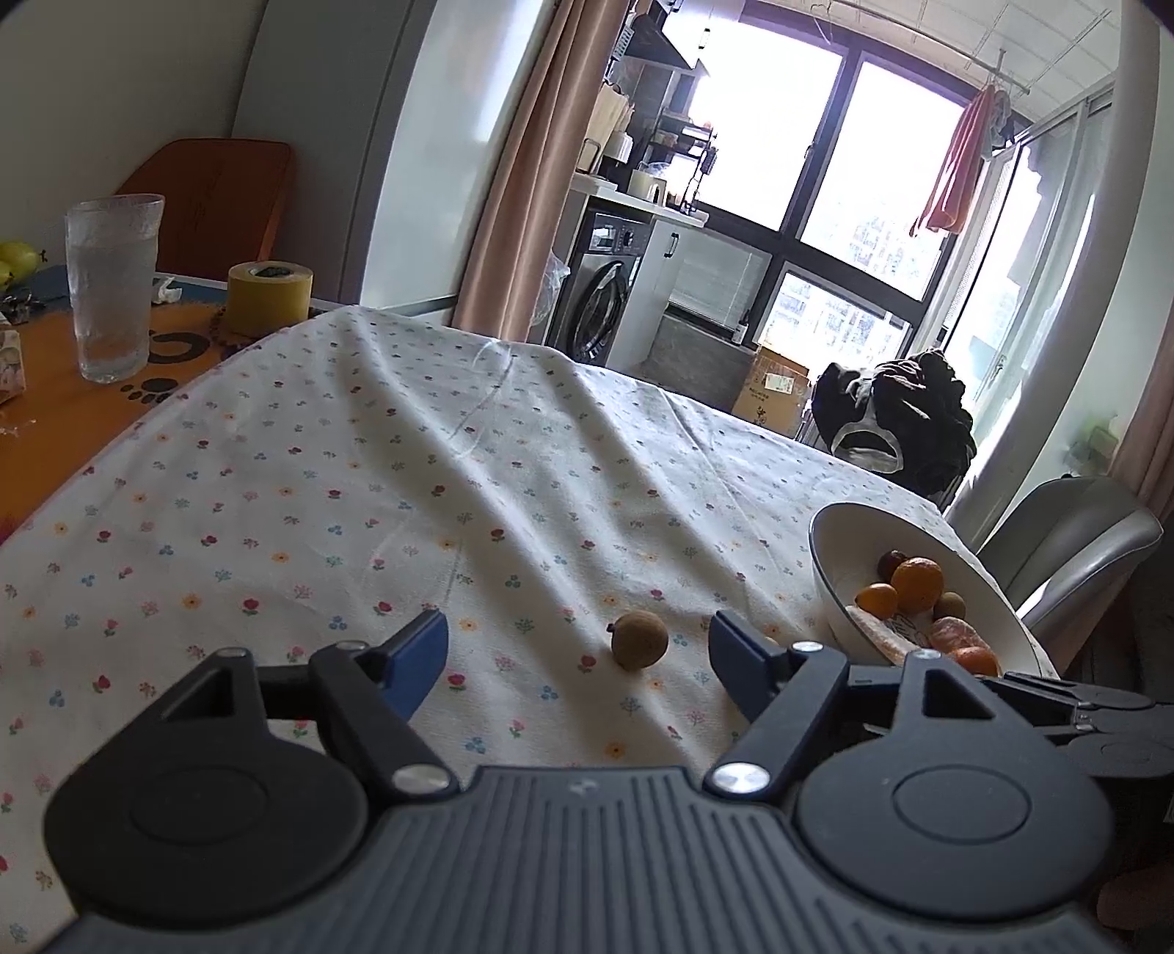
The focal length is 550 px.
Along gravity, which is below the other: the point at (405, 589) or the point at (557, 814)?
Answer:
It's the point at (405, 589).
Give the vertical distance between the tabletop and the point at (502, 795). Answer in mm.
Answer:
It's 114 mm up.
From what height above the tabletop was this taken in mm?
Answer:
The camera is at 175 mm.
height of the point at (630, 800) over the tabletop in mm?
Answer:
It's 119 mm up.
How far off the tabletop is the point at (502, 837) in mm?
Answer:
It's 117 mm up.
